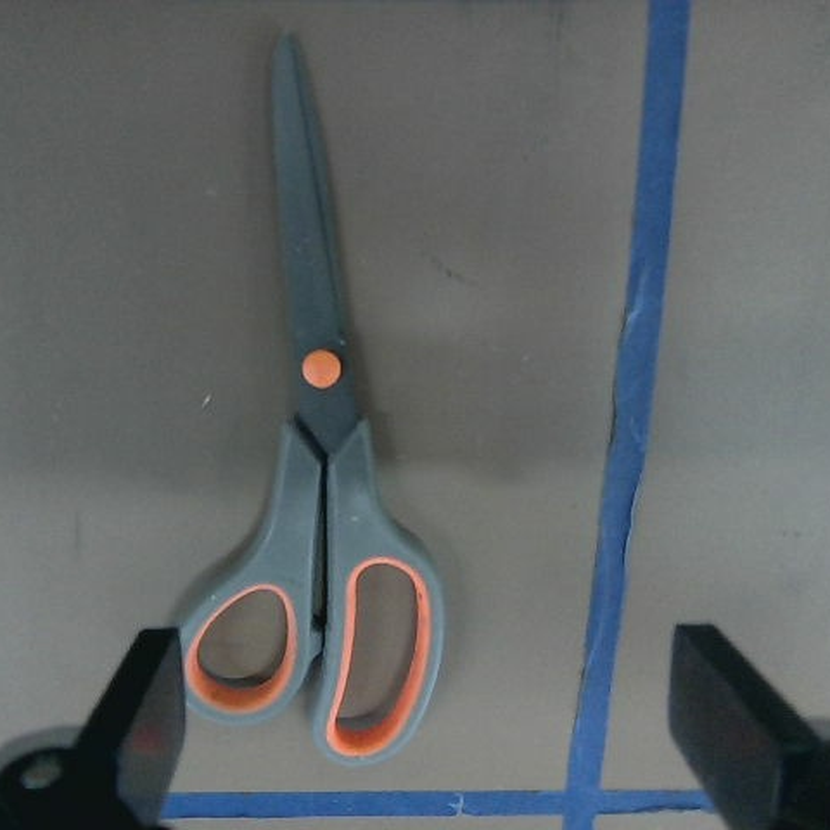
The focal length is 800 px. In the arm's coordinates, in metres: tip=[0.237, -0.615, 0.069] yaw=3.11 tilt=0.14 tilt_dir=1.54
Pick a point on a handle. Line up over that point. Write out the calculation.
Handle: pixel (279, 566)
Where the gripper would land: (404, 571)
Offset right in the image ≈ -0.034 m
Offset up in the image ≈ 0.003 m
Image right, in the arm's axes = (cos(yaw), sin(yaw)) = (cos(3.11), sin(3.11)) = (-1.000, 0.032)
Image up, in the arm's axes = (-sin(yaw), cos(yaw)) = (-0.032, -1.000)
Move = offset right * image right + offset up * image up = -0.034 * (-1.000, 0.032) + 0.003 * (-0.032, -1.000) = (0.034, -0.004) m
Goal = tip + move = (0.237, -0.615) + (0.034, -0.004) = (0.271, -0.619) m
Distance to move = sqrt(0.034^2 + (-0.004)^2) = 0.034 m
Lined up before the move (within 0.02 m)? 0.034 >= 0.02, so no
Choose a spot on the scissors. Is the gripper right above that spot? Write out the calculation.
Scissors: pixel (329, 531)
Where the gripper would land: (404, 571)
Offset right in the image ≈ -0.019 m
Offset up in the image ≈ 0.012 m
Image right, in the arm's axes = (cos(yaw), sin(yaw)) = (cos(3.11), sin(3.11)) = (-1.000, 0.032)
Image up, in the arm's axes = (-sin(yaw), cos(yaw)) = (-0.032, -1.000)
Move = offset right * image right + offset up * image up = -0.019 * (-1.000, 0.032) + 0.012 * (-0.032, -1.000) = (0.019, -0.013) m
Goal = tip + move = (0.237, -0.615) + (0.019, -0.013) = (0.256, -0.628) m
Distance to move = sqrt(0.019^2 + (-0.013)^2) = 0.023 m
Lined up (within 0.02 m)? 0.023 >= 0.02, so no
